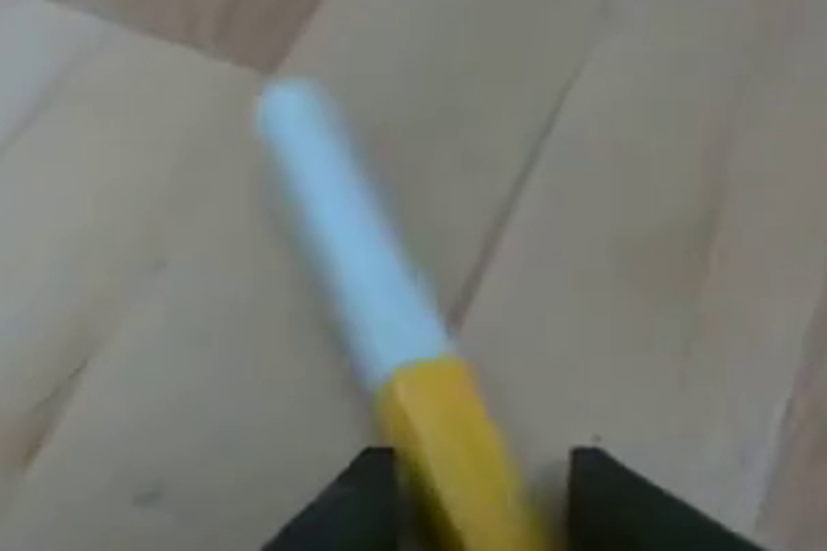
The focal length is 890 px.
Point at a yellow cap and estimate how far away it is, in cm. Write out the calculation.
Position in the image: (432, 410)
Endpoints: (442, 543), (530, 501)
Apparent size = √((530 − 442)² + (543 − 501)²) = 98 px
True size ≈ 1.0 cm
Depth = focal length × true size / apparent size = 890 × 1.0 / 98 = 9.1 cm
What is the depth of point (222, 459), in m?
0.10
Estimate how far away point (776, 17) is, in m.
0.12
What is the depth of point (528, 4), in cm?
12.5
